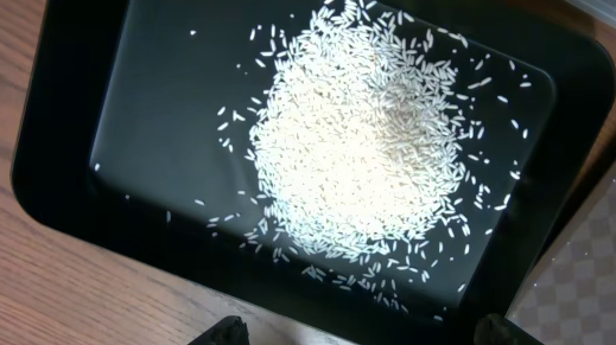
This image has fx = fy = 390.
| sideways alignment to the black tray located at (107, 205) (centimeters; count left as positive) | 15.6 |
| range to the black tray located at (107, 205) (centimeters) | 23.8 |
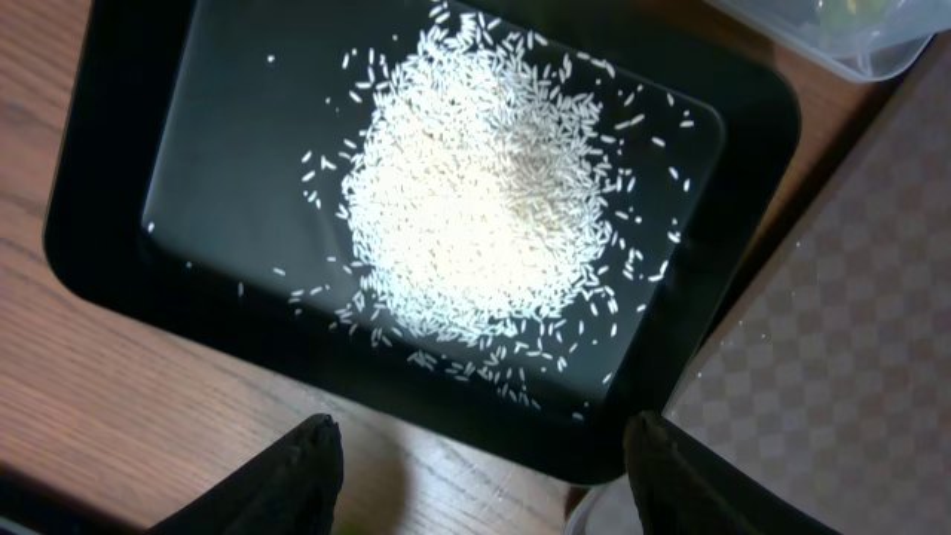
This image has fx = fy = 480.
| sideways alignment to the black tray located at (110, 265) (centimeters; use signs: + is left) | 17.1 |
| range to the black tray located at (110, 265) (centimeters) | 22.2 |
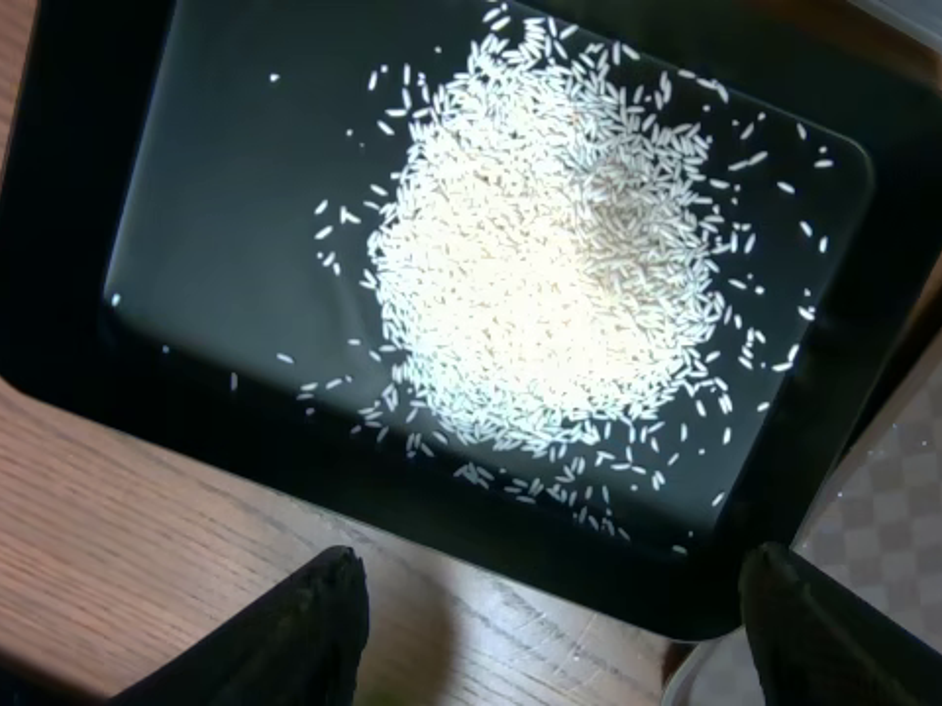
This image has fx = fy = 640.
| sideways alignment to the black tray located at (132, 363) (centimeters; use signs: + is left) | 15.6 |
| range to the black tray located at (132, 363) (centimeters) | 23.8 |
